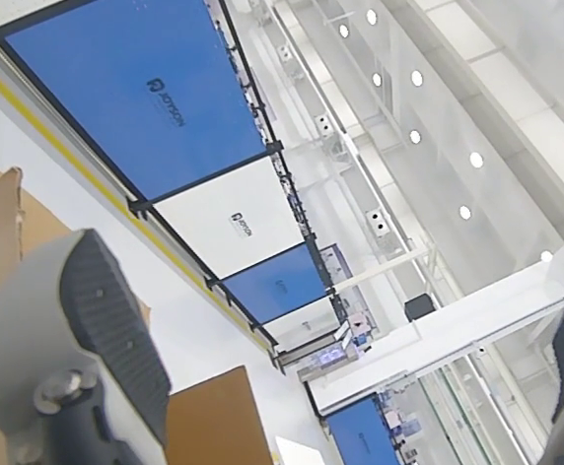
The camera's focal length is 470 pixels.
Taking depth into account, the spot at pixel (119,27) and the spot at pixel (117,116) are fifty-seven centimetres apart.
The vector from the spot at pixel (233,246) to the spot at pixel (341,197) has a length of three hundred eighty-eight centimetres.
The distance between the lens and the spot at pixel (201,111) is three hundred one centimetres.
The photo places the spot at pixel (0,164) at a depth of two hundred ten centimetres.
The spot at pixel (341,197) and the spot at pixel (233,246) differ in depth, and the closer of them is the spot at pixel (233,246).
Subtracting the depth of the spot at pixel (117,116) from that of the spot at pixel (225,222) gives one hundred two centimetres.
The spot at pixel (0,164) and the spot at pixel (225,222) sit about one hundred ninety-five centimetres from each other.
